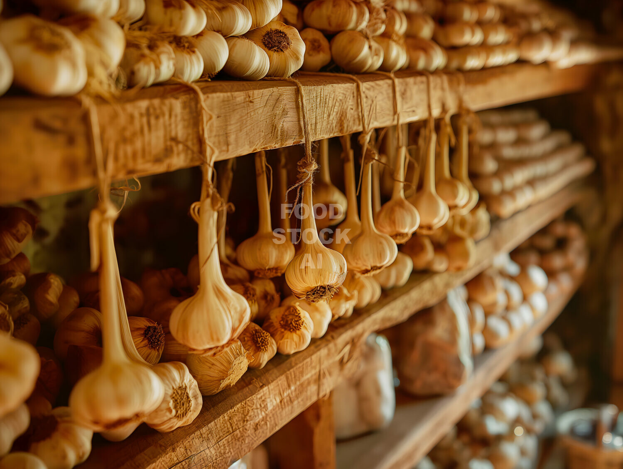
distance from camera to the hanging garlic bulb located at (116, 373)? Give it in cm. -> 42.3 cm
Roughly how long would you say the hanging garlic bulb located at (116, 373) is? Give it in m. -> 0.135 m
